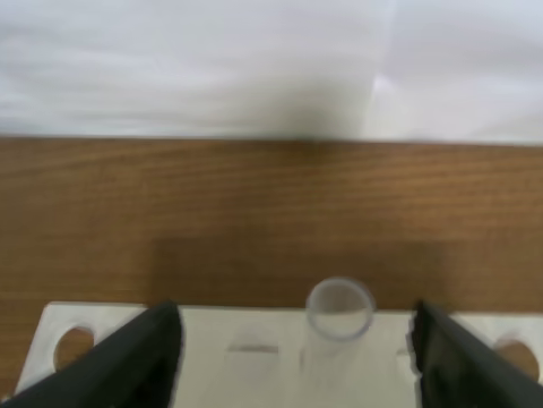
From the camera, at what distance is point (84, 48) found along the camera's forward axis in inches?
8.88

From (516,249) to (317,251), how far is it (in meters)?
0.126

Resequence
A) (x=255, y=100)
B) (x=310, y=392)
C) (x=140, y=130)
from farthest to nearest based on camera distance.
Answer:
(x=140, y=130) → (x=255, y=100) → (x=310, y=392)

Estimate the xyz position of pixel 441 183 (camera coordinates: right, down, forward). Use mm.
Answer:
(119, -15, 250)

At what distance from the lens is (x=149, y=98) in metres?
0.259

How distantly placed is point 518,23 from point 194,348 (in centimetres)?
21.6

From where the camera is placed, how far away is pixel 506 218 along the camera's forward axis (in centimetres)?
23.3

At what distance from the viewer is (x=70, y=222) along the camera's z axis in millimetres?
262

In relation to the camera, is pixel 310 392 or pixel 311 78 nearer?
pixel 310 392

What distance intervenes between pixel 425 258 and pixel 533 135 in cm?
12.6

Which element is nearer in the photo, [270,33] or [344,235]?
[270,33]

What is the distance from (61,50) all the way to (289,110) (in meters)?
0.142

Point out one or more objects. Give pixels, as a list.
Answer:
- white rack (479, 334)

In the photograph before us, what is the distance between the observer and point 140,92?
0.254 metres

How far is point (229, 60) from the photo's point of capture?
0.730 ft

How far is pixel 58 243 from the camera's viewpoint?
255 millimetres

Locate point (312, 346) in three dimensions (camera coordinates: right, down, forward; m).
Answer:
(0.014, 0.048, 0.124)

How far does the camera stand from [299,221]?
0.808 ft
